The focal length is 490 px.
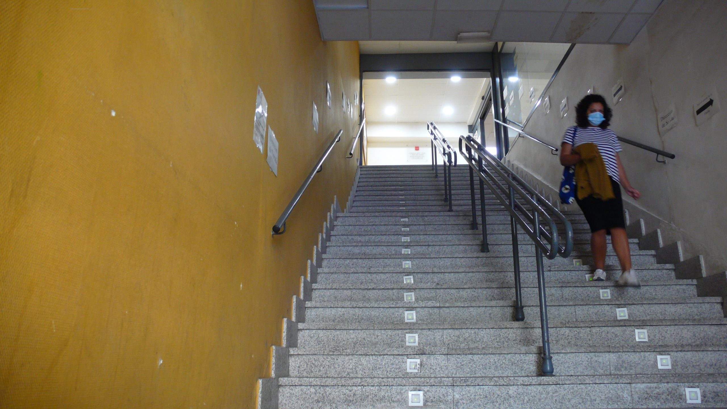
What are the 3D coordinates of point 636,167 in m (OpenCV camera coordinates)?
(2.25, -0.30, 3.99)

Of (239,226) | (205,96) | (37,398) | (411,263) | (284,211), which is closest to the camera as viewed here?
(37,398)

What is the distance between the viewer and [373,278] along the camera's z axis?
3.41 meters

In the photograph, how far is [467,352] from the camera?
94.0 inches

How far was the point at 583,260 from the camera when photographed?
358 centimetres

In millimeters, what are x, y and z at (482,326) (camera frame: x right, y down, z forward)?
(643, 659, 2623)

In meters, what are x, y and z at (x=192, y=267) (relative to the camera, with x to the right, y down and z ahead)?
(-0.53, 0.20, 1.50)

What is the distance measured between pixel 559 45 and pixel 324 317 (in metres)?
4.43

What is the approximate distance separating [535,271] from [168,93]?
8.80 ft

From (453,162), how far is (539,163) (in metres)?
1.74

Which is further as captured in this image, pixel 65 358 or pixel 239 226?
pixel 239 226

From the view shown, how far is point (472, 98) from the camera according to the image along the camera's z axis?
1172cm

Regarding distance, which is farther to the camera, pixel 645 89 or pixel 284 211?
pixel 645 89

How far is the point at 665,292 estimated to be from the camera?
3.03 m

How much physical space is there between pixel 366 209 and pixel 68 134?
15.1 feet

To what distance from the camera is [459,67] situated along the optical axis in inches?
369

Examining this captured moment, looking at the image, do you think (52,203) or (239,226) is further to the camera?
(239,226)

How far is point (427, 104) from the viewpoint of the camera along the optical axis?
12.2 m

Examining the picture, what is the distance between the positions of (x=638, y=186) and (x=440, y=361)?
8.53 feet

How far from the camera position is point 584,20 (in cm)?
402

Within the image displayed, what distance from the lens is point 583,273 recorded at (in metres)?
3.34

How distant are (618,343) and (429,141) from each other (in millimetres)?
11806

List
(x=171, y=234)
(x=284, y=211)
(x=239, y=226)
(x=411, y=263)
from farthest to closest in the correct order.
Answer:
(x=411, y=263)
(x=284, y=211)
(x=239, y=226)
(x=171, y=234)
